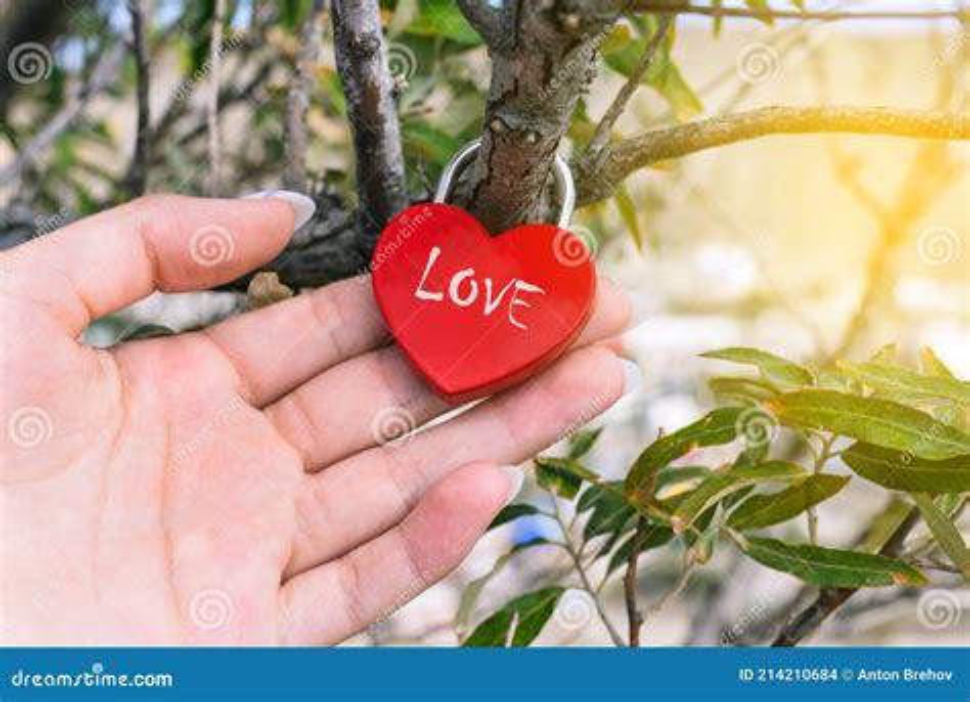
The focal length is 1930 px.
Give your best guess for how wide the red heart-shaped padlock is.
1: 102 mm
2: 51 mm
2
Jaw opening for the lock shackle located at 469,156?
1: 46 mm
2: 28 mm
2
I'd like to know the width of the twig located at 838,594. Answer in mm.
4 mm
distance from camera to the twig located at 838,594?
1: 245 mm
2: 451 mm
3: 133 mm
2
